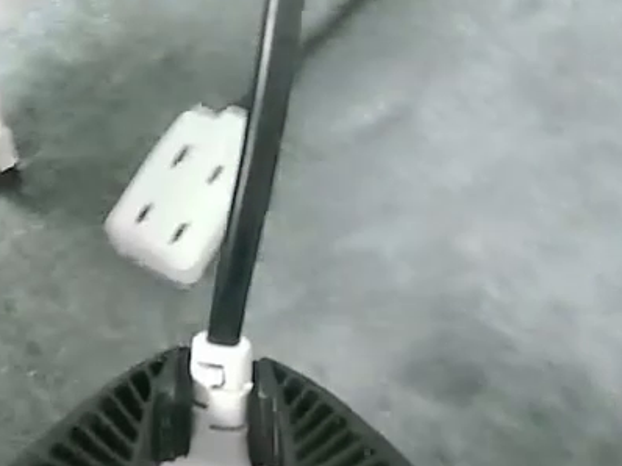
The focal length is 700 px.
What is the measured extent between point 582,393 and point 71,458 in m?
0.165

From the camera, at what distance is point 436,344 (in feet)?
0.711

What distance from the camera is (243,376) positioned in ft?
0.398

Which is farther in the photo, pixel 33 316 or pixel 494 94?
pixel 494 94

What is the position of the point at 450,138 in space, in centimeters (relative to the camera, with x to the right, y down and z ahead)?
(4.6, -3.1, 23.7)

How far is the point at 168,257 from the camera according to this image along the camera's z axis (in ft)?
0.653

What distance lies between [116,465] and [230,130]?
13.6 centimetres

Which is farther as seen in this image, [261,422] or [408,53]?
[408,53]

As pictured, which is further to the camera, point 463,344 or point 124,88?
point 124,88

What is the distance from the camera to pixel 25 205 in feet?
0.744

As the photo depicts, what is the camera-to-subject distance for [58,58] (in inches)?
9.53

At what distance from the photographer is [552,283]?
0.223 meters

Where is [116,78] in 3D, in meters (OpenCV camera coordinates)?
(-0.067, -0.053, 0.240)

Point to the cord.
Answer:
(260, 121)

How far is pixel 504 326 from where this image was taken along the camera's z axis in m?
0.219

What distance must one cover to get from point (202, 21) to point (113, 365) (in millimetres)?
122

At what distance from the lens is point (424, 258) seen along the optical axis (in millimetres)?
224
